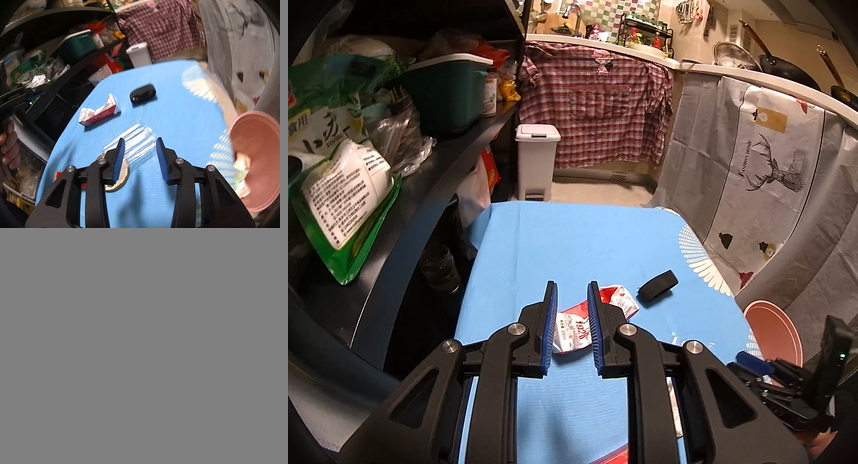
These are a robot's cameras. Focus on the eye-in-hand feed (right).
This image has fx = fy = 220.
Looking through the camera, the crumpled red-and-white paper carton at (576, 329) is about 0.238 m away.
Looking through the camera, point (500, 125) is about 0.567 m away.
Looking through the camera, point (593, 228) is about 0.443 m away.
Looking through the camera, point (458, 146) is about 0.317 m away.
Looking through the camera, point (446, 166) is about 0.251 m away.
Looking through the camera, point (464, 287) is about 0.452 m away.
